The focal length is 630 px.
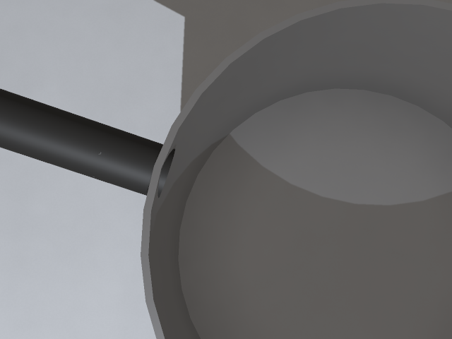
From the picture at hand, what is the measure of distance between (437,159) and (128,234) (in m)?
0.180

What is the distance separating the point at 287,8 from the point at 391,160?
110 millimetres

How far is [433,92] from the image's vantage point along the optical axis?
33.7 centimetres

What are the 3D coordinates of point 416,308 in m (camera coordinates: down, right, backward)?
(0.076, 0.104, -0.344)

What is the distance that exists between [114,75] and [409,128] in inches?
6.86

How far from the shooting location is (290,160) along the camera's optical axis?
1.172 feet

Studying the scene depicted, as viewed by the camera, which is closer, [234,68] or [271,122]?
[234,68]

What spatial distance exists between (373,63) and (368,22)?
52 millimetres

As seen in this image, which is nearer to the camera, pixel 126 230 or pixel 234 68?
pixel 234 68

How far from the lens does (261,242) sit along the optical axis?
13.78 inches

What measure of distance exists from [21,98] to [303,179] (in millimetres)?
170

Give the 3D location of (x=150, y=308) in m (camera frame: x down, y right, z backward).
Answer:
(0.052, -0.028, -0.236)

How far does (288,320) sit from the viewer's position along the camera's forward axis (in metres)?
0.343

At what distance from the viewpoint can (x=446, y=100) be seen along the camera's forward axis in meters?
0.336

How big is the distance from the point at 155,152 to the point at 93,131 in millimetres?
25

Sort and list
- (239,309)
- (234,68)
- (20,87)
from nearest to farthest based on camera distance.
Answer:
(234,68) < (239,309) < (20,87)

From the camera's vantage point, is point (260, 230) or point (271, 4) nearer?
point (260, 230)

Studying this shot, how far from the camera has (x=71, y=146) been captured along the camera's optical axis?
0.240m

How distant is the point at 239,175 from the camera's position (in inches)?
14.01

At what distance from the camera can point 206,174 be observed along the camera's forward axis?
0.356m

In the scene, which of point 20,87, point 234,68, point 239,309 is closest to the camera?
point 234,68

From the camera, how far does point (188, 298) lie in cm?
34.5

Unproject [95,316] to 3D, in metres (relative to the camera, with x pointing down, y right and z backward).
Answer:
(0.081, -0.072, -0.348)
